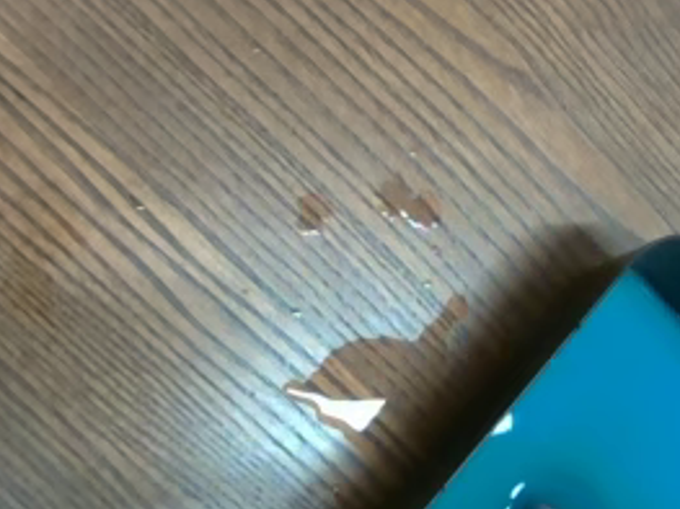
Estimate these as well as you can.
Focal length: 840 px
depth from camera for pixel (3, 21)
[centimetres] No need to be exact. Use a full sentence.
The estimated depth of pixel (3, 21) from the camera is 26 cm.
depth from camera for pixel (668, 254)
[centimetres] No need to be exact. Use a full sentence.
The estimated depth of pixel (668, 254) from the camera is 29 cm.
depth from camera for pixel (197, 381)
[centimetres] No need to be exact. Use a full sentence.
The estimated depth of pixel (197, 381) from the camera is 27 cm.
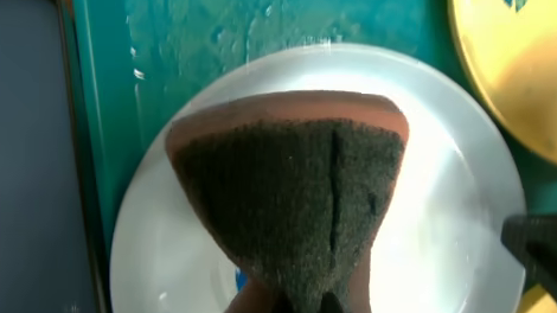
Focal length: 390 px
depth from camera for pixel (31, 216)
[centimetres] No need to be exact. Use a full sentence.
The estimated depth of pixel (31, 216) from the camera is 16 cm.
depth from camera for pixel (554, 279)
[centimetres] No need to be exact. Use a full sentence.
The estimated depth of pixel (554, 279) from the camera is 16 cm.
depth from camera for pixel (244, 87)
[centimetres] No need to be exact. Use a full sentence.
The estimated depth of pixel (244, 87) from the camera is 16 cm.
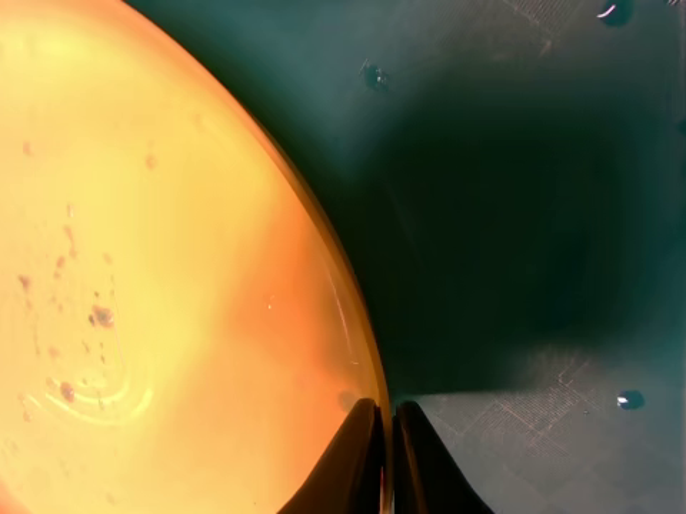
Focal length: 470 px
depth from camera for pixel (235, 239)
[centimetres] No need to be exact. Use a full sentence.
The estimated depth of pixel (235, 239) from the camera is 10 cm.
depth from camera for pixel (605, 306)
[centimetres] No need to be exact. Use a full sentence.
The estimated depth of pixel (605, 306) from the camera is 8 cm.
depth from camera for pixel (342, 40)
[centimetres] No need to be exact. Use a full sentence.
The estimated depth of pixel (342, 40) from the camera is 9 cm.
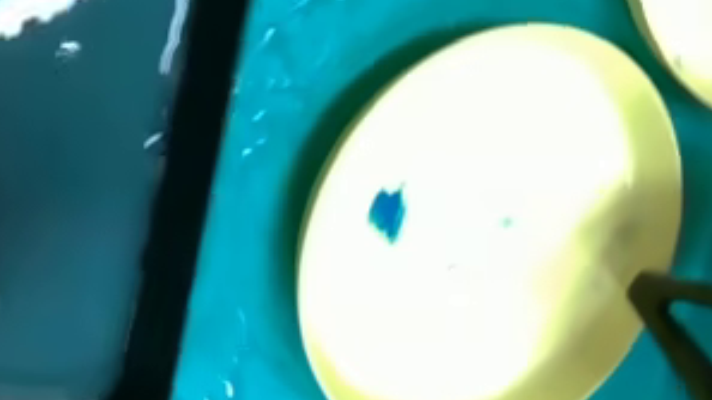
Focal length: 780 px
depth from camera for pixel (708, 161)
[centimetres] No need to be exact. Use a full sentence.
The estimated depth of pixel (708, 161) from the camera is 40 cm.
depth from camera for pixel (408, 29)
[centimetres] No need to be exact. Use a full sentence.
The estimated depth of pixel (408, 29) from the camera is 31 cm.
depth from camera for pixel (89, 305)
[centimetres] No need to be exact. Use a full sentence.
The estimated depth of pixel (89, 305) from the camera is 27 cm.
